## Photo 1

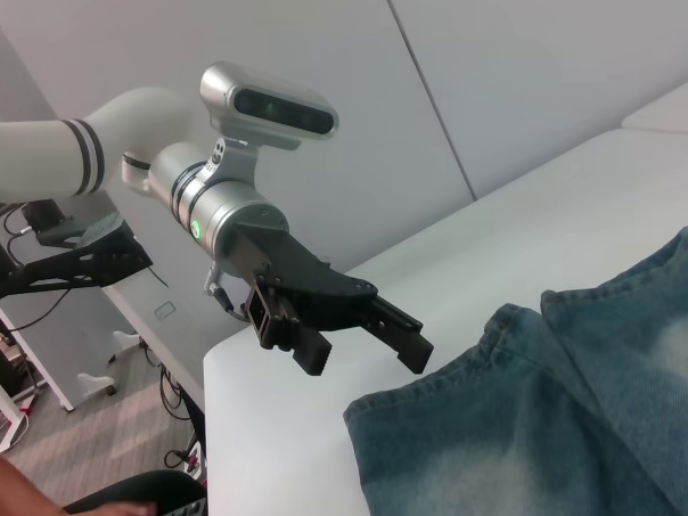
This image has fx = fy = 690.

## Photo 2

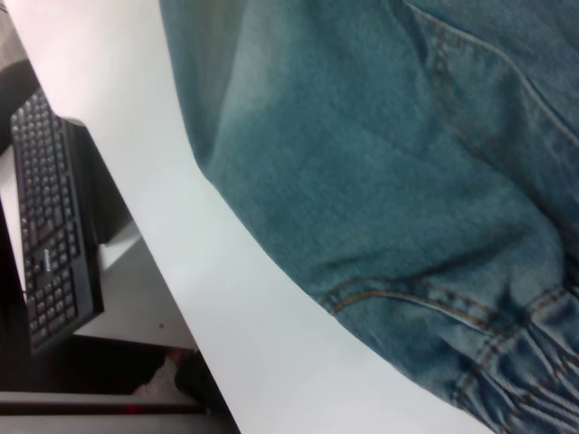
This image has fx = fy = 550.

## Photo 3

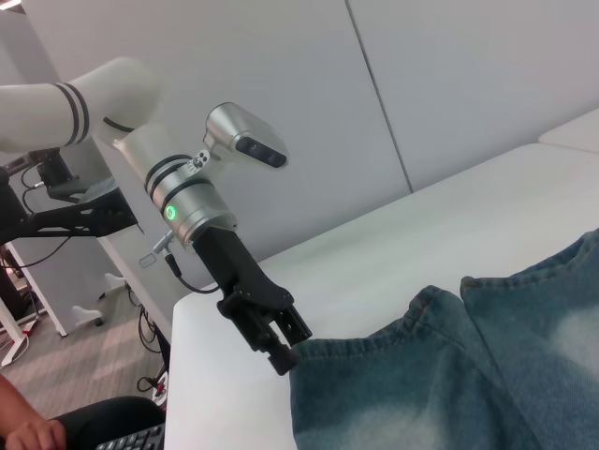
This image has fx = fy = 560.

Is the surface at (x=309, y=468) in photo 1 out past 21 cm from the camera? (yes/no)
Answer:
Yes.
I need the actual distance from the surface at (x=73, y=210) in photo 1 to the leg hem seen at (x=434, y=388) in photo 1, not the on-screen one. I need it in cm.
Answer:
165.9 cm.
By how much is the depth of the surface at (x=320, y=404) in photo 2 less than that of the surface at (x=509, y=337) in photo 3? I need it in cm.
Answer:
13.6 cm.
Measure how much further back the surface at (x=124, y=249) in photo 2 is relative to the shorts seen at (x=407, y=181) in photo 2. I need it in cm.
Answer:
41.1 cm.
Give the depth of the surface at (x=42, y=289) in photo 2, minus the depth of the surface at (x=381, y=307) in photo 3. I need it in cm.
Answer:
17.5 cm.
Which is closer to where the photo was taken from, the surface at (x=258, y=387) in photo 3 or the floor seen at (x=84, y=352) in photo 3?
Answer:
The surface at (x=258, y=387) in photo 3.
